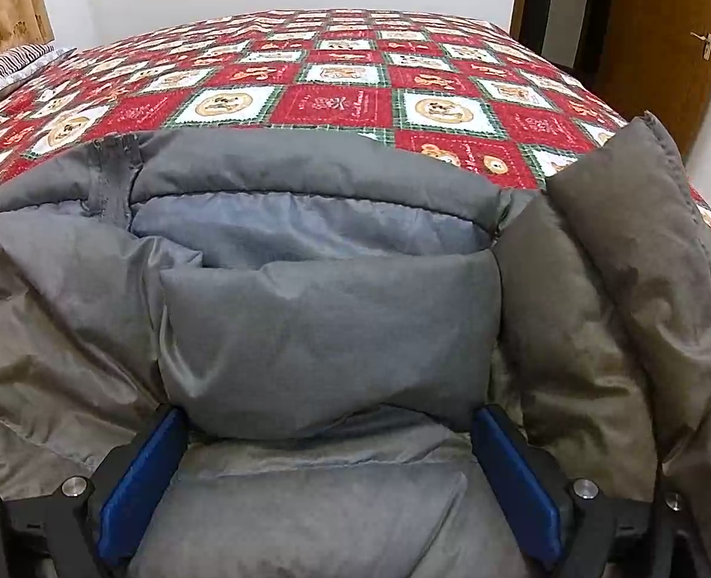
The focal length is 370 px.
the jacket at (324, 325) camera range	3.8 in.
range delta the bed cover at (335, 78) minus the spot at (303, 409)	9.5 in.
the spot at (107, 396) or the spot at (250, 182) farther away	The spot at (250, 182).
estimated depth of the spot at (56, 109)	15.4 in.
greater camera distance (the spot at (559, 166), the spot at (321, 43))	The spot at (321, 43).
depth of the spot at (283, 469)	3.6 in.
the jacket at (324, 325) to the bed cover at (335, 78) dist	13.0 in.
